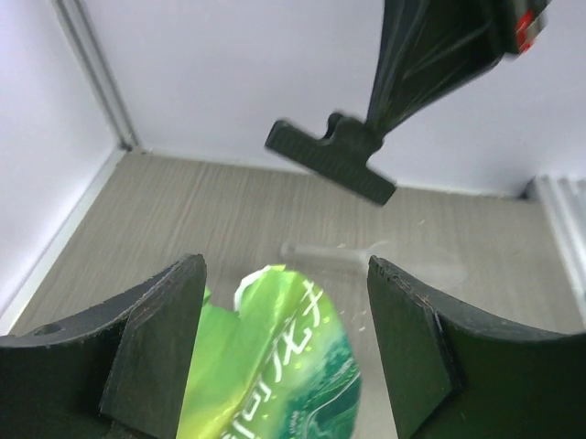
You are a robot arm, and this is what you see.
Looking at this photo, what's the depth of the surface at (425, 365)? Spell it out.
three inches
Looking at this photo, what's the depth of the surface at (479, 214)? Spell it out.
twenty-two inches
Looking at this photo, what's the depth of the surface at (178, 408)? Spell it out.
four inches
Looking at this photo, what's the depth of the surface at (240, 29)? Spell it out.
nineteen inches
